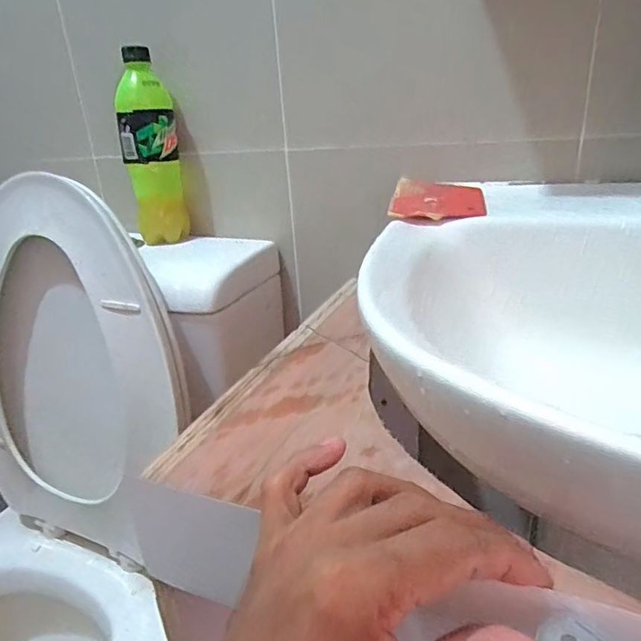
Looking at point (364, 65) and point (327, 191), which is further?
point (327, 191)

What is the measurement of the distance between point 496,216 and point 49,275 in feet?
1.543

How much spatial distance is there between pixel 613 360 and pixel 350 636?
0.344 meters

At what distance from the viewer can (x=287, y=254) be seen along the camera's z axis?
24.36 inches

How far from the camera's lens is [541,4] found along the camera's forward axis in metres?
0.441

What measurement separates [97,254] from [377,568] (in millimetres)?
421

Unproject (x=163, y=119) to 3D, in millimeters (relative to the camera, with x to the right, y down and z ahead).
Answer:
(-172, -219, 560)

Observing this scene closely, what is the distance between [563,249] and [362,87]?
264 millimetres

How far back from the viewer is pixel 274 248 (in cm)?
60.5

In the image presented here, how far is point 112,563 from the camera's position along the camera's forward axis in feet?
2.099

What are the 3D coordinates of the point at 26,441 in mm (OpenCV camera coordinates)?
(-371, 153, 631)

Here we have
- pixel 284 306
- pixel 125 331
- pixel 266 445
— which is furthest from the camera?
pixel 284 306

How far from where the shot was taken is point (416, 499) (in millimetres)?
206

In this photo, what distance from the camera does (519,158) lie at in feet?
1.618

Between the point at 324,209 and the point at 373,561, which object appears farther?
the point at 324,209

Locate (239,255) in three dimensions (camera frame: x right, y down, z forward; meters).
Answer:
(-0.091, -0.073, 0.573)

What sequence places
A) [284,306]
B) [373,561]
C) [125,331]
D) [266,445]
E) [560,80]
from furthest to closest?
[284,306] > [125,331] > [560,80] > [266,445] > [373,561]

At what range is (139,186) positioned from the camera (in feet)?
1.957

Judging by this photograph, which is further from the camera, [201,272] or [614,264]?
[201,272]

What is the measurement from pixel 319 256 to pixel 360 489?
0.410m

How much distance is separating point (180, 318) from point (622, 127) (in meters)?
0.445

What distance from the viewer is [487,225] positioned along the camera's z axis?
421mm

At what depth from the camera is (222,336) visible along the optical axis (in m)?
0.544
